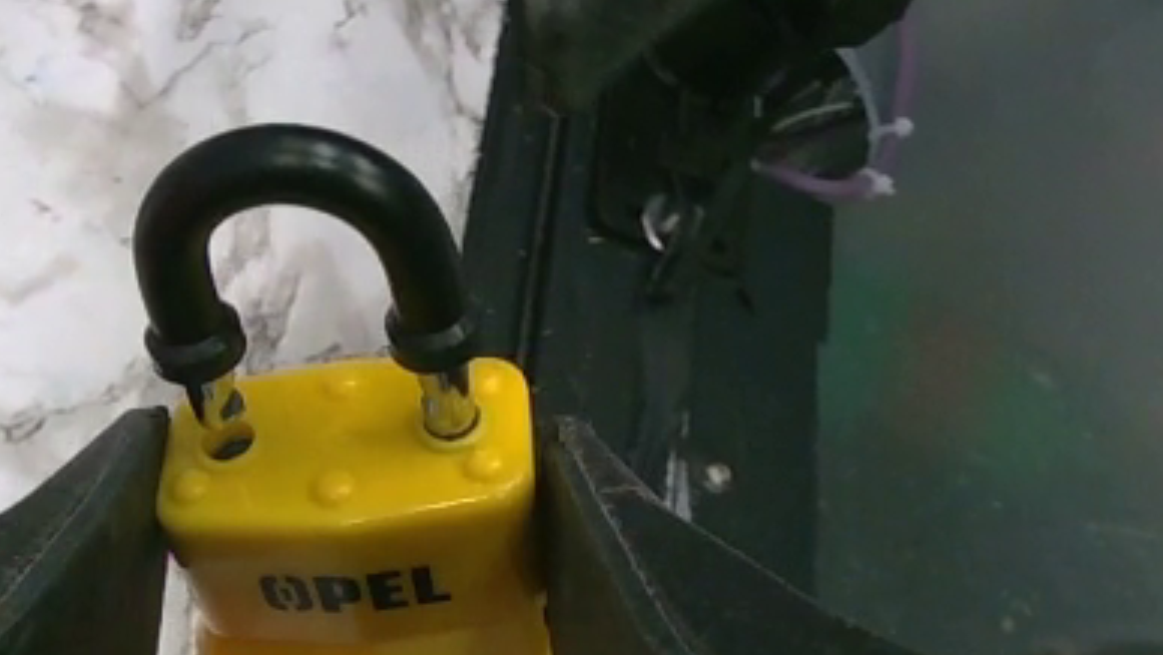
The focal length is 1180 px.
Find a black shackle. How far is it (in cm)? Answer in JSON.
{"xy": [253, 166], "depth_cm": 10.9}
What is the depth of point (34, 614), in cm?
8.8
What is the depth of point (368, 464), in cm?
13.1
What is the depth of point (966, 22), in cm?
58.7
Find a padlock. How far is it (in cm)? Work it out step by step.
Position in the image: (347, 503)
Opposite edges: (174, 425), (527, 395)
Apparent span = √((527 - 174)² + (425 - 395)²) = 354 px
Real span ≈ 4.1 cm
Depth = focal length · real span / apparent span = 1180 · 4.1 / 354 = 13.7 cm
